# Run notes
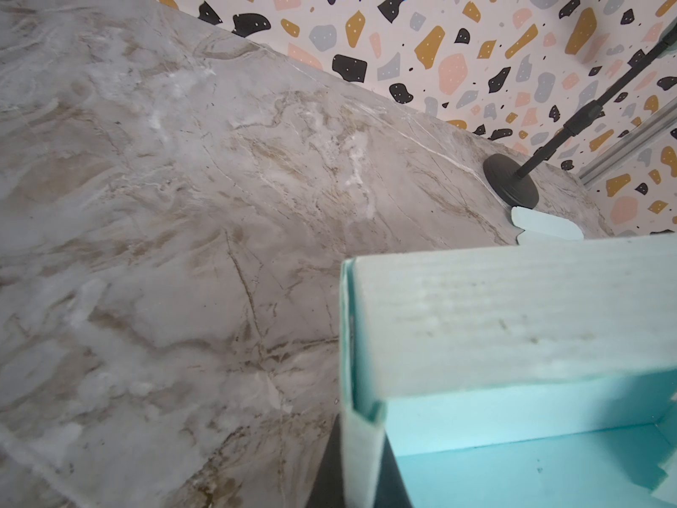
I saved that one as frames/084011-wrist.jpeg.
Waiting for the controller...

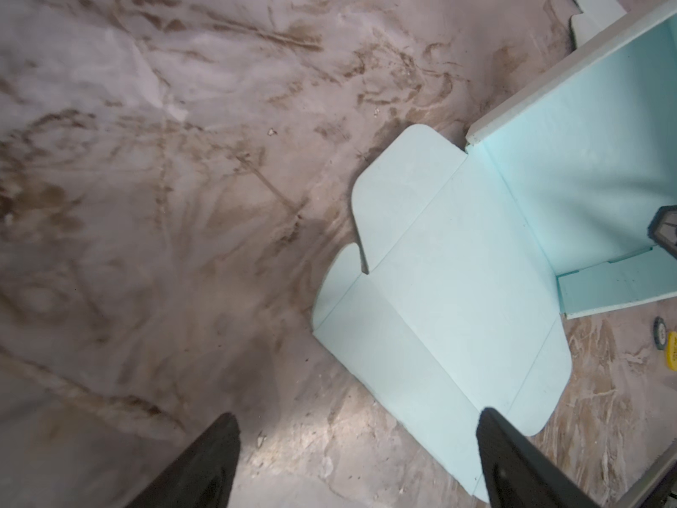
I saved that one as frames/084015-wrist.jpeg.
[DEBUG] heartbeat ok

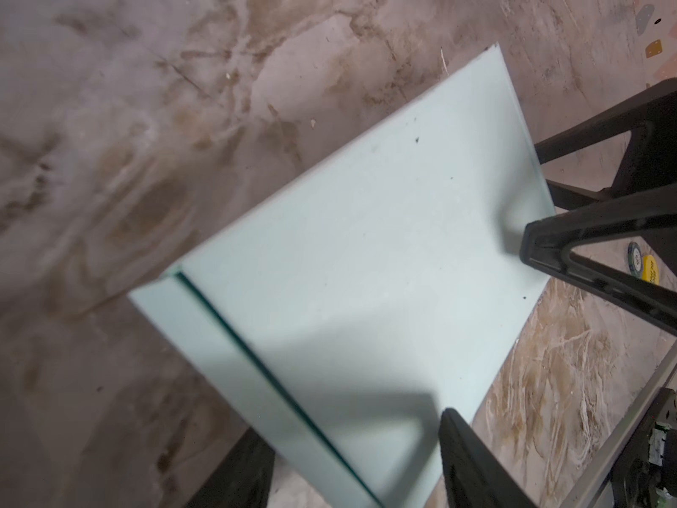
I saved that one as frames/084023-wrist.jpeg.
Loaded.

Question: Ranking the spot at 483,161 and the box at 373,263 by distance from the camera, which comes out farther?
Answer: spot at 483,161

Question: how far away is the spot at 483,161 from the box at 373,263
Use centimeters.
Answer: 6.6

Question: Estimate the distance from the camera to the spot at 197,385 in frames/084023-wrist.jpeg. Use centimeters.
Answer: 10.1

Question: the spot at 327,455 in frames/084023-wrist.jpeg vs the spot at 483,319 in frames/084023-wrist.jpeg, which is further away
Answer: spot at 483,319 in frames/084023-wrist.jpeg

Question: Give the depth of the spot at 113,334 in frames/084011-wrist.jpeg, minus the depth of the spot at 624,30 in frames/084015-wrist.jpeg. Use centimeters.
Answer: 5.1

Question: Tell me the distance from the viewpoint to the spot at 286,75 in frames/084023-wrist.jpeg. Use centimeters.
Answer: 13.0

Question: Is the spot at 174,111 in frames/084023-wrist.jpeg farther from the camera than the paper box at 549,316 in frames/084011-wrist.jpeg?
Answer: yes

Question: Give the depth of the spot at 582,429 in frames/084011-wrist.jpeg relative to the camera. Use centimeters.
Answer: 12.0

